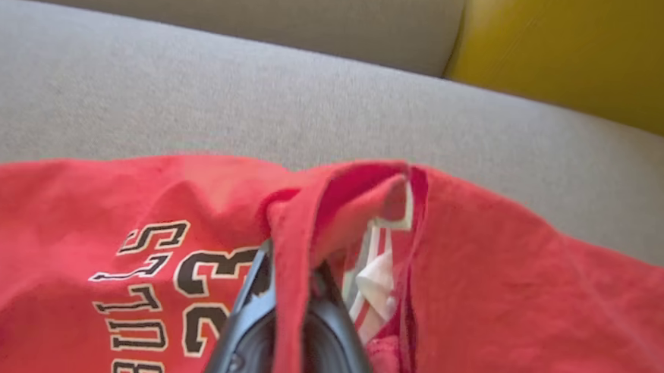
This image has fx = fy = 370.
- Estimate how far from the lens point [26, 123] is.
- 22.7 centimetres
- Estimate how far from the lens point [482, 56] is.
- 42.8 centimetres
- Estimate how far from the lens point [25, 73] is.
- 25.1 centimetres
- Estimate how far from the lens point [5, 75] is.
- 24.6 centimetres
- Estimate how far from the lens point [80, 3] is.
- 42.1 centimetres
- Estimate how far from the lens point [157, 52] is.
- 29.3 centimetres
